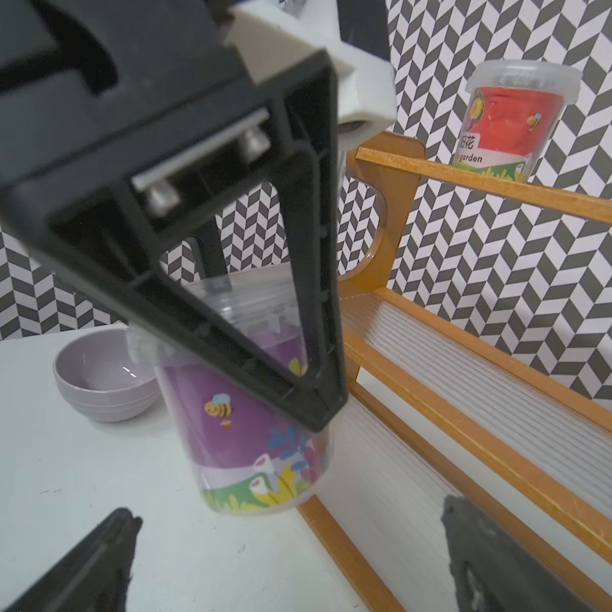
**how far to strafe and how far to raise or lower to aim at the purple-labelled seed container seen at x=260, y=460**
Left: 0.5 cm and up: 0.1 cm.

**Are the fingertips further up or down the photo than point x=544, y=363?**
Down.

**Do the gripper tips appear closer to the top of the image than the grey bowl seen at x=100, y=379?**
No.

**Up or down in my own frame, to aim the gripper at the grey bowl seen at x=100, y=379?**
Down.

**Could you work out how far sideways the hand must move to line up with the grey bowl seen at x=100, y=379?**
Left: 20.8 cm.

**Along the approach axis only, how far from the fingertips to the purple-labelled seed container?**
1.6 cm.

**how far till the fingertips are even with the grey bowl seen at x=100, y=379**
28.7 cm.

